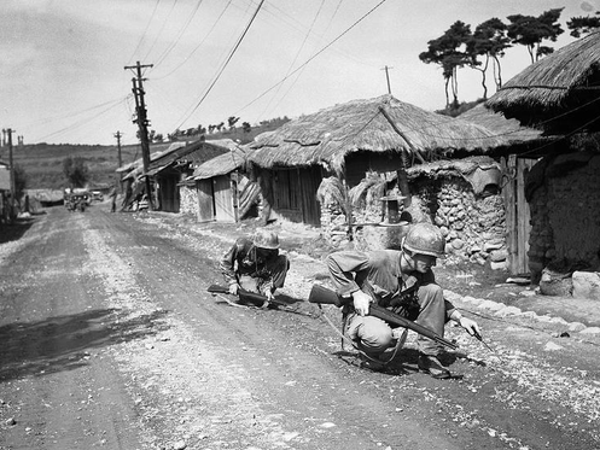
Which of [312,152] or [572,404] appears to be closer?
[572,404]

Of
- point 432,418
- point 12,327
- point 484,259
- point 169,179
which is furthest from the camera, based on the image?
point 169,179

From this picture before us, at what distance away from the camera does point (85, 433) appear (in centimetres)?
521

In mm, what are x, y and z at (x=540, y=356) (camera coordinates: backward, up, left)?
(-6800, -1306, -2384)

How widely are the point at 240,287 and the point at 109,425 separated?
4776mm

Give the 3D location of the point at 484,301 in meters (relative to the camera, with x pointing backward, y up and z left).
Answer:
(-10.34, -1.15, -2.79)

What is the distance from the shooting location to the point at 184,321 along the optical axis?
9.45 metres

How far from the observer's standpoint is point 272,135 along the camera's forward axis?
26.4 metres

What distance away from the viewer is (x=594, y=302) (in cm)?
923

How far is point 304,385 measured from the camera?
607 centimetres

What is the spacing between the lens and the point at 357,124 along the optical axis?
61.7ft

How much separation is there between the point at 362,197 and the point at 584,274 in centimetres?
778

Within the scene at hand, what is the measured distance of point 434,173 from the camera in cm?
1392

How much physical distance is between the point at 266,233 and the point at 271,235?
80mm

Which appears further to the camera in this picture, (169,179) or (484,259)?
(169,179)

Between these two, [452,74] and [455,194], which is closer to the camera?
[455,194]

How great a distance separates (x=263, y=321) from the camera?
9.17 m

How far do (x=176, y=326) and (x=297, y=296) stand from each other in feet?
8.95

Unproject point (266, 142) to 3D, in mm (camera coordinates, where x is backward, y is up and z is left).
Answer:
(-26314, 3188, 1315)

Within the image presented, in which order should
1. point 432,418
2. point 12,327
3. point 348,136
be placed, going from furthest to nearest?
point 348,136 > point 12,327 > point 432,418

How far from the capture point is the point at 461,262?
522 inches

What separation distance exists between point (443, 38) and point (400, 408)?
50582mm

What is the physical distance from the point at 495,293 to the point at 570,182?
2.04 metres
